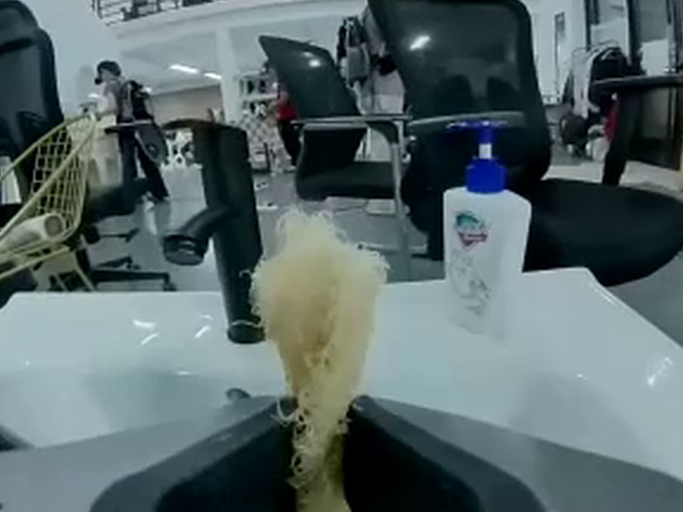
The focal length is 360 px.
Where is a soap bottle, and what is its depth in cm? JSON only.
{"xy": [487, 224], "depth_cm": 25.1}
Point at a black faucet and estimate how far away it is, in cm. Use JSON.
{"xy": [233, 188], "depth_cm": 26.9}
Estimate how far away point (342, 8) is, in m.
4.832
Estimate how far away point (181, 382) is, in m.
0.257
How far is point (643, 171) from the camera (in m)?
2.974
